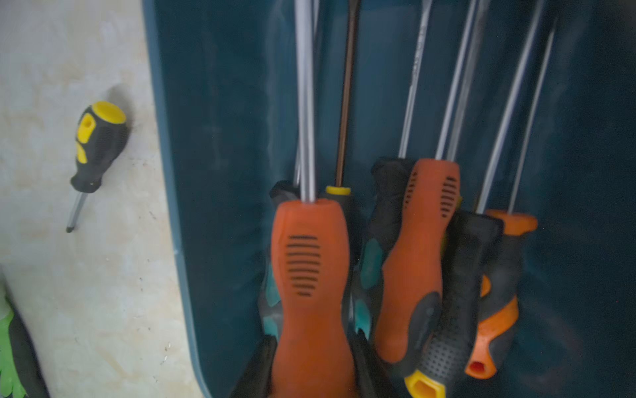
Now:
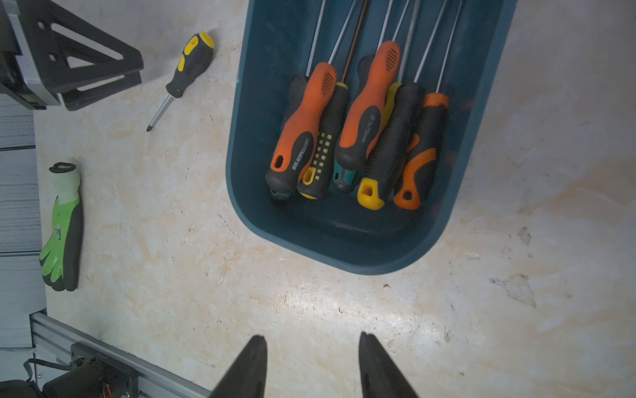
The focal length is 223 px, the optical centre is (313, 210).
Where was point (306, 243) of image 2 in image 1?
out of view
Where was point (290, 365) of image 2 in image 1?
out of view
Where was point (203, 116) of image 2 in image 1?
[140, 214]
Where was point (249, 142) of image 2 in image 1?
[220, 310]
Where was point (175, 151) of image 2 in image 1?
[115, 257]
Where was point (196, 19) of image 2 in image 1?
[84, 69]
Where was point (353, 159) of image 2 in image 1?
[403, 370]
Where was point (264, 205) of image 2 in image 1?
hidden
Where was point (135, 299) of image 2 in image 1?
out of view
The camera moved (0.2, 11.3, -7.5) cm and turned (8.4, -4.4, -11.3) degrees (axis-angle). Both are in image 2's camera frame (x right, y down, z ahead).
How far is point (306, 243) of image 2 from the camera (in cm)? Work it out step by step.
In image 1: out of view, so can't triangulate
Depth by eye ≈ 16.6 cm
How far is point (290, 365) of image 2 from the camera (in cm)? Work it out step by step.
In image 1: out of view, so can't triangulate
Depth by eye ≈ 24.7 cm
